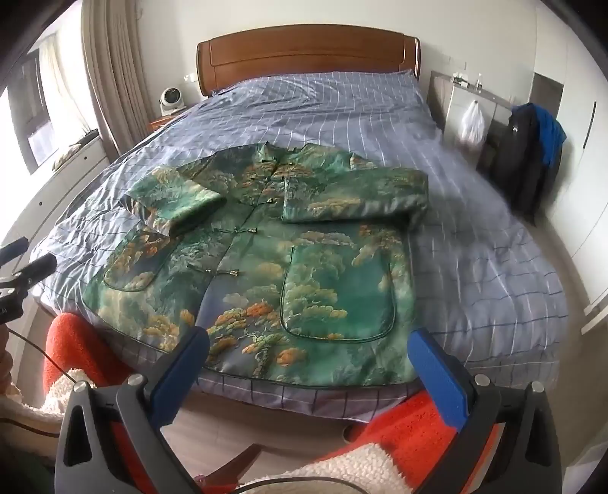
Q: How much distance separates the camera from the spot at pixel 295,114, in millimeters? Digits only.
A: 922
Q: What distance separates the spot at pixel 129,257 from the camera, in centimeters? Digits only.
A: 33.6
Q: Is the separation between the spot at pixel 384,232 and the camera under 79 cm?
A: yes
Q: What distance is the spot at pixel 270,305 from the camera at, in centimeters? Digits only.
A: 28.0
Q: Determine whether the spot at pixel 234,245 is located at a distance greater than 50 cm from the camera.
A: no
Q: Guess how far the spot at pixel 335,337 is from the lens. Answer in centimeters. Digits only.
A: 25.5
